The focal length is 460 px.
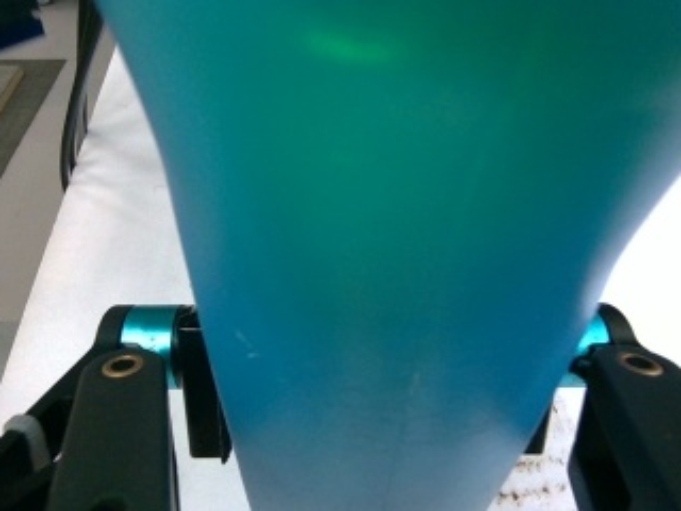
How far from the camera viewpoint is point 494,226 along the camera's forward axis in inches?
1.89

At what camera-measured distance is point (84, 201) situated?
0.921 ft

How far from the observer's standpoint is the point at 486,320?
0.06 meters

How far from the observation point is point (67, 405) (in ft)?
0.22

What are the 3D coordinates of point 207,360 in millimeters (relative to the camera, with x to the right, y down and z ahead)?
(-24, 19, 82)

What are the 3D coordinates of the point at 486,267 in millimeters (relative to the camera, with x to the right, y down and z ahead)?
(16, 1, 51)

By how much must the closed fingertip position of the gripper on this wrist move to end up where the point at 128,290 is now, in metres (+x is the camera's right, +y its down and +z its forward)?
(-0.115, 0.013, 0.131)

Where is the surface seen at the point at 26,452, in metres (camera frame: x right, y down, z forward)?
(-0.044, 0.028, 0.061)

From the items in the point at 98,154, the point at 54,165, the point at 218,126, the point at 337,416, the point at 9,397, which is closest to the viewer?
the point at 218,126

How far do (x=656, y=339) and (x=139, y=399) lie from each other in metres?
0.26

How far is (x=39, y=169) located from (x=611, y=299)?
4.592ft

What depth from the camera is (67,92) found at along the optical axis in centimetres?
142.1

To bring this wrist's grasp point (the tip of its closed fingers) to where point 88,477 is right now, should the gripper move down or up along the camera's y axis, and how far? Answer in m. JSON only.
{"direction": "down", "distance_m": 0.017}

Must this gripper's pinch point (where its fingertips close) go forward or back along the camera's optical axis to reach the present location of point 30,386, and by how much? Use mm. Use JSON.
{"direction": "forward", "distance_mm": 97}

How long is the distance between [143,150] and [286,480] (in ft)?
0.94

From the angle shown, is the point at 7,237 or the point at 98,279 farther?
the point at 7,237

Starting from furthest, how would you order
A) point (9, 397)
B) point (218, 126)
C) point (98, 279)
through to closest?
point (98, 279) > point (9, 397) > point (218, 126)

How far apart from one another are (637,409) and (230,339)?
54 mm

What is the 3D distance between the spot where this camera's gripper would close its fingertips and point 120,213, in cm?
21.5

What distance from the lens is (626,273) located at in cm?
26.8

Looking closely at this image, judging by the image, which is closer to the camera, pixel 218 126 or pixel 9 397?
pixel 218 126

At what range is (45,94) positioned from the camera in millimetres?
1410

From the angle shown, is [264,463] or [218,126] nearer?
[218,126]

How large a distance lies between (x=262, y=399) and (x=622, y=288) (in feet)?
0.83

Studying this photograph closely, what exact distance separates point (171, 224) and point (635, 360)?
0.25m

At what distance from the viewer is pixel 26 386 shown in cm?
21.0

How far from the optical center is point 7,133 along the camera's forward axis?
1295mm
